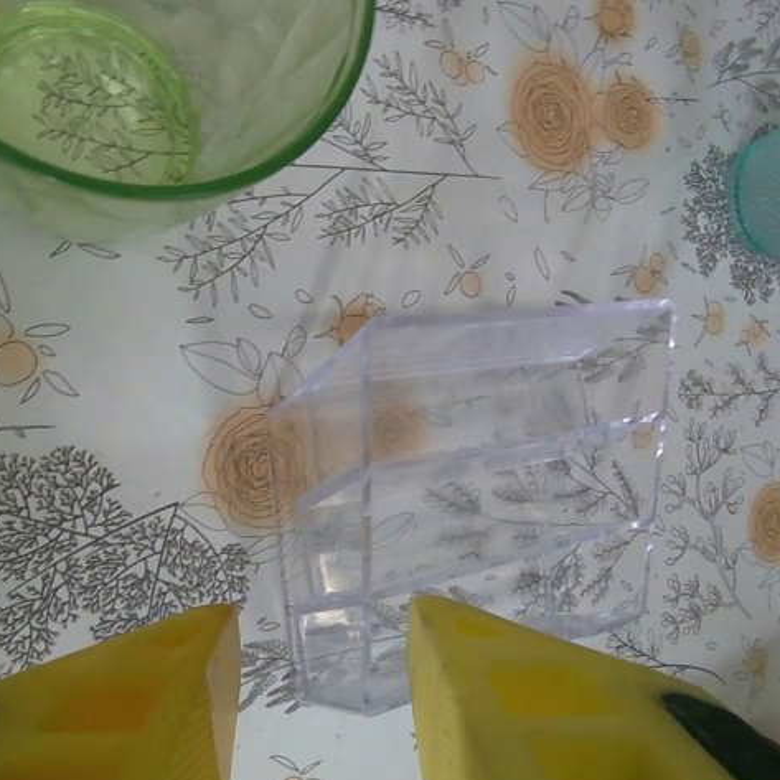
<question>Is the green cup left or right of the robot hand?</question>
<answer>left</answer>
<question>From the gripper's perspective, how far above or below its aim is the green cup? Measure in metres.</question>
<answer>up: 0.064</answer>
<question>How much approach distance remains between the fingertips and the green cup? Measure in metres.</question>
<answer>0.124</answer>
